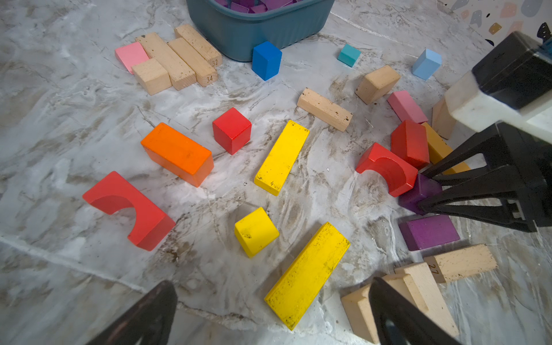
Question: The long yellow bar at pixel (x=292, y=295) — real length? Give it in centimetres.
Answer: 8.6 centimetres

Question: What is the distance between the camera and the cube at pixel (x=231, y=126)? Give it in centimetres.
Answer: 19.6 centimetres

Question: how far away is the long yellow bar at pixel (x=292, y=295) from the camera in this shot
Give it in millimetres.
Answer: 156 millimetres

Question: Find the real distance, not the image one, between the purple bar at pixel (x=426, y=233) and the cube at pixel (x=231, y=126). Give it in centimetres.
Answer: 23.0 centimetres

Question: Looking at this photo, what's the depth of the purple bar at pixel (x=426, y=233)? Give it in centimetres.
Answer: 20.5 centimetres

